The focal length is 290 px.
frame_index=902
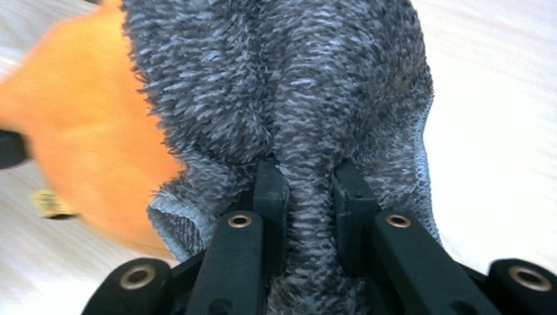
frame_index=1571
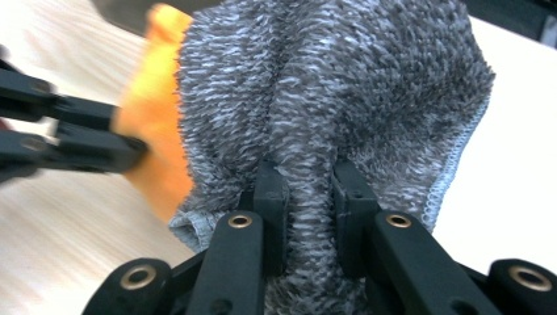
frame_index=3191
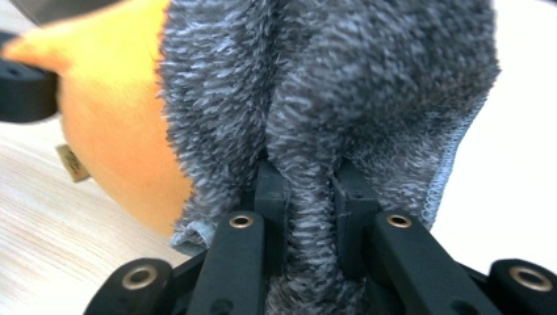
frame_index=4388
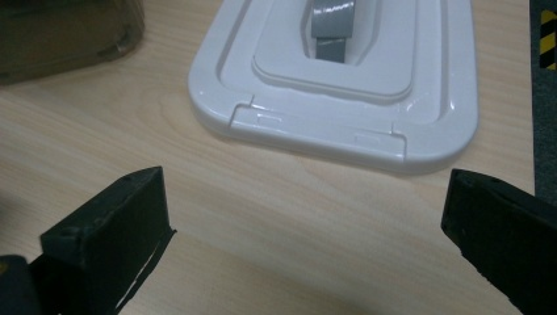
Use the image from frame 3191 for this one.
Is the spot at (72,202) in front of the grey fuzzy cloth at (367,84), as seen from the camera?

No.

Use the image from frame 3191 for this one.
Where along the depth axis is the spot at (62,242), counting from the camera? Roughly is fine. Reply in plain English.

The range from the camera to the spot at (62,242) is 0.19 metres.

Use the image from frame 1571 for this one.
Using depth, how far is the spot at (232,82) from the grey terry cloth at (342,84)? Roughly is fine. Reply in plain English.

The vector from the spot at (232,82) to the grey terry cloth at (342,84) has a length of 0.03 metres.

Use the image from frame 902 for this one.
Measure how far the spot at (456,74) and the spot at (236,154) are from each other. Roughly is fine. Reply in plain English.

The Euclidean distance from the spot at (456,74) to the spot at (236,154) measures 0.23 metres.

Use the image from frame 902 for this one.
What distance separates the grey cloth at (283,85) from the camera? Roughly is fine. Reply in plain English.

Looking through the camera, the grey cloth at (283,85) is about 0.09 metres away.

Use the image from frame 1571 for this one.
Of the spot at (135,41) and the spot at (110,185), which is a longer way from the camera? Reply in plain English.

Between the spot at (135,41) and the spot at (110,185), the one lying at greater depth is the spot at (135,41).

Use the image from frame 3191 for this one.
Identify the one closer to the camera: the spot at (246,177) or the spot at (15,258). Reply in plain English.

Between the spot at (246,177) and the spot at (15,258), the one more in the foreground is the spot at (246,177).

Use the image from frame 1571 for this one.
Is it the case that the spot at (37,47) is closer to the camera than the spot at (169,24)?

No.

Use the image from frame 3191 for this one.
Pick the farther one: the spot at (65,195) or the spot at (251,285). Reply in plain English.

Checking the spot at (65,195) against the spot at (251,285), the farther from the camera turns out to be the spot at (65,195).

